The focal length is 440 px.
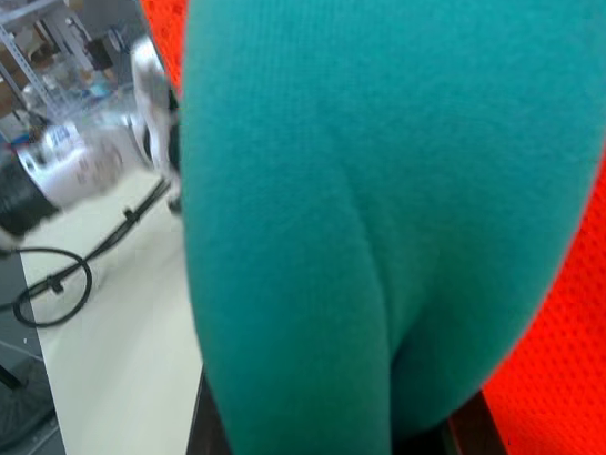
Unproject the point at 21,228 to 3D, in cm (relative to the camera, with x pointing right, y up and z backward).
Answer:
(-23.6, -0.1, -35.6)

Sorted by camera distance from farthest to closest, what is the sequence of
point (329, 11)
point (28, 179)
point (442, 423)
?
point (28, 179) → point (442, 423) → point (329, 11)

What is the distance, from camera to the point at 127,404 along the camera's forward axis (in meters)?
0.319

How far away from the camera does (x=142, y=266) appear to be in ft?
1.492

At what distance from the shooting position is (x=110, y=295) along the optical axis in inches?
17.08

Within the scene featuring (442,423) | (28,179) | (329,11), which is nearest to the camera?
(329,11)

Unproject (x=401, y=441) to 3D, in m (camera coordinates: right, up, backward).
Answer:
(0.014, -0.031, -0.063)

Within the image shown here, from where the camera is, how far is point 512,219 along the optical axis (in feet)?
0.165

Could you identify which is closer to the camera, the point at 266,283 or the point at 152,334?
the point at 266,283

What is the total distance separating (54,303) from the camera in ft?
1.507

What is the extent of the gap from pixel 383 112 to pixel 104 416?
34.9 cm

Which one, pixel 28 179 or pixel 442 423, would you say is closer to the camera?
pixel 442 423

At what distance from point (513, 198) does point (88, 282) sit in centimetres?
48.7

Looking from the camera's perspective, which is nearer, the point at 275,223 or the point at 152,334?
the point at 275,223

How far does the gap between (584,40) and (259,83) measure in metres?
0.033

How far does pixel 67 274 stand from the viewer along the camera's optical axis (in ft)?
1.570

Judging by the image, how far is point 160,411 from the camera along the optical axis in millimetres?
303

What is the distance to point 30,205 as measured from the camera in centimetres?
34.7

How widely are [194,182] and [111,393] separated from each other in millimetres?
344

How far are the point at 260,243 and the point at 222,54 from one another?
0.77 inches

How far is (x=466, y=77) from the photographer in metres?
0.043

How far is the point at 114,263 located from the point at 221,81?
485mm

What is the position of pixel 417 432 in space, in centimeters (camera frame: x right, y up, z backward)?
(1.6, -2.9, -6.4)
